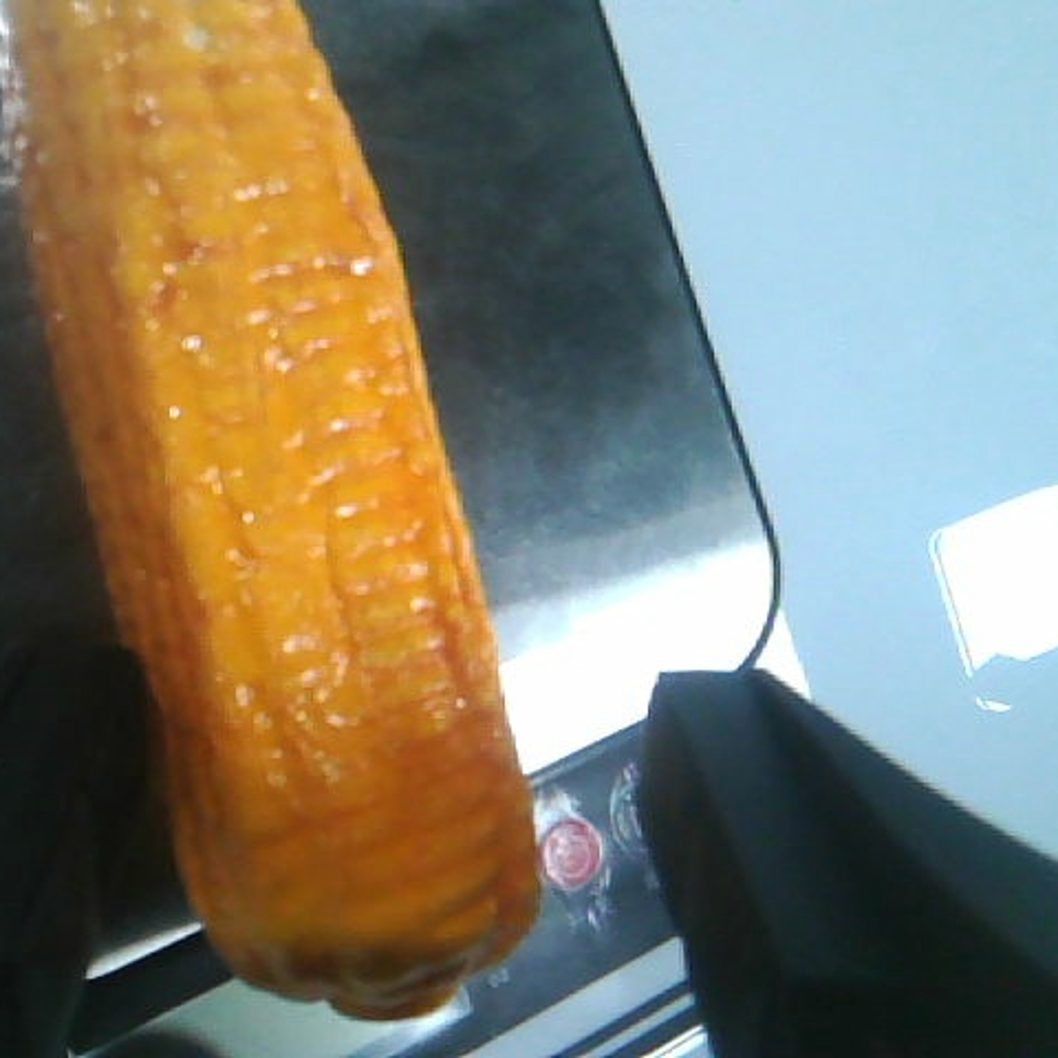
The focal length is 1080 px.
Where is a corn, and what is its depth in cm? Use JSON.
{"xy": [294, 585], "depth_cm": 10.5}
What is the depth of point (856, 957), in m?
0.073
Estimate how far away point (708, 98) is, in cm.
22.8
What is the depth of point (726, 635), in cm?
17.2
